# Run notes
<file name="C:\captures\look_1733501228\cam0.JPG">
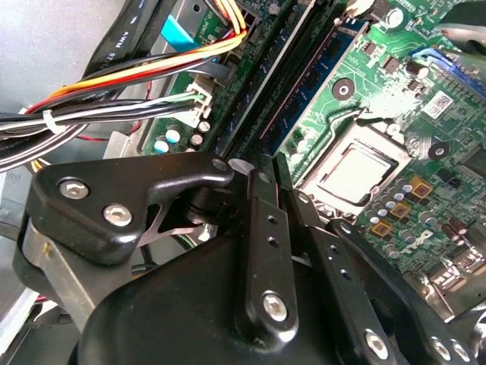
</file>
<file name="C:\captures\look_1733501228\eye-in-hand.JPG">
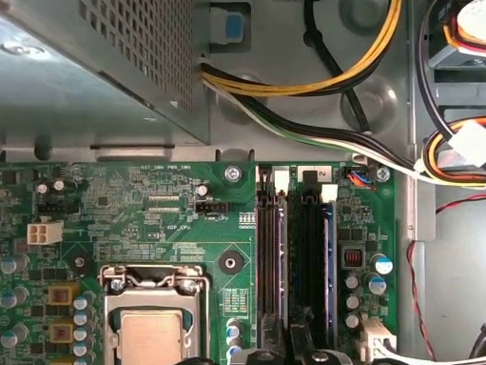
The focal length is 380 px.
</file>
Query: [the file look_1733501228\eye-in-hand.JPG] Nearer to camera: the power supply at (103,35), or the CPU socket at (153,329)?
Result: The power supply
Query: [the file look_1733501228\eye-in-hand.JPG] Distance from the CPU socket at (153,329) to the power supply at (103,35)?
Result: Roughly 0.147 m
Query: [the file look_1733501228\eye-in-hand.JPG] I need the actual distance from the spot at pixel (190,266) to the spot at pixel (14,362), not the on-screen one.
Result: Roughly 0.101 m
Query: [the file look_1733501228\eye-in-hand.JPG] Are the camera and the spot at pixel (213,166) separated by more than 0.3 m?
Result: No
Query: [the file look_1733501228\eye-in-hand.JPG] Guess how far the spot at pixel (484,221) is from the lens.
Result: Roughly 0.189 m
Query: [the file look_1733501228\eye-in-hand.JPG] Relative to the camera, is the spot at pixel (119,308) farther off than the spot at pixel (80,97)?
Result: Yes
